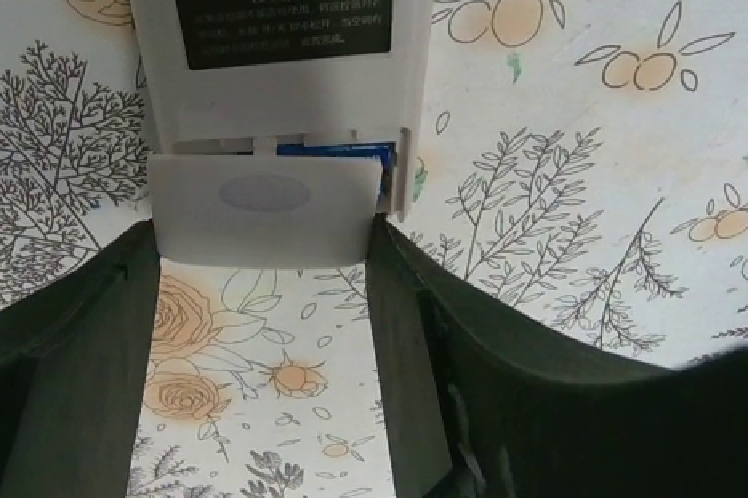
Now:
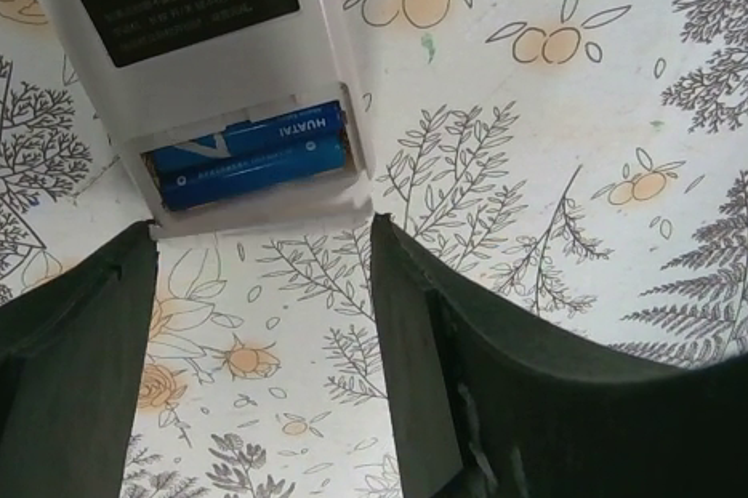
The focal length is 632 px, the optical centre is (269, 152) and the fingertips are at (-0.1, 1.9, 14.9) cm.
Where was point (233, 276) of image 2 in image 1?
[288, 291]
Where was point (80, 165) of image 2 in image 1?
[145, 170]
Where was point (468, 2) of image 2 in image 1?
[561, 22]
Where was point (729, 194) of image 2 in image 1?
out of view
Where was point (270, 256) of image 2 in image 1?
[328, 273]
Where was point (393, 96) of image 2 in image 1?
[471, 117]
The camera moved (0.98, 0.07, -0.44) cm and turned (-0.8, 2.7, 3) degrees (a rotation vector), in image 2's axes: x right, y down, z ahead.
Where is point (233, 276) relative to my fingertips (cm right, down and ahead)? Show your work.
Same point in image 1: (288, 291)
Lens distortion: small
With the camera's turn undone = (288, 291) rotated by (0.8, -2.7, -3) degrees = (265, 281)
Shift in x = 265 - 233 = 32 px
Pixels from centre = 265 - 269 = -4 px
Depth = (focal length * move right - pixels from centre * move ahead) / shift = (632 * 0.98 - (-4) * (-0.44)) / 32 = (619.36 - 1.76) / 32 = 617.6 / 32 = 19.3 cm
Right of the camera = (x - centre x) * depth / focal length = (233 - 269) * 19.3 / 632 = -1.1 cm
Down from the camera = (y - centre y) * depth / focal length = (276 - 152) * 19.3 / 632 = 3.8 cm
Offset = (right, down, depth) - fingertips = (-1.1, 3.8, 19.3) - (-0.1, 1.9, 14.9) = (-1.0, 1.9, 4.4) cm
Between the fingers? no
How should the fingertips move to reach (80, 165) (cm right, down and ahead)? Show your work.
Same point in image 1: (145, 170)
Lens distortion: small
With the camera's turn undone = (145, 170) rotated by (0.8, -2.7, -3) degrees = (115, 169)
Shift in x = 115 - 80 = 35 px
Pixels from centre = 115 - 269 = -154 px
Depth = (focal length * move right - pixels from centre * move ahead) / shift = (632 * 0.98 - (-154) * (-0.44)) / 35 = (619.36 - 67.76) / 35 = 551.6 / 35 = 15.8 cm
Right of the camera = (x - centre x) * depth / focal length = (80 - 269) * 15.8 / 632 = -4.7 cm
Down from the camera = (y - centre y) * depth / focal length = (165 - 152) * 15.8 / 632 = 0.3 cm
Offset = (right, down, depth) - fingertips = (-4.7, 0.3, 15.8) - (-0.1, 1.9, 14.9) = (-4.6, -1.6, 0.9) cm
Between the fingers? no
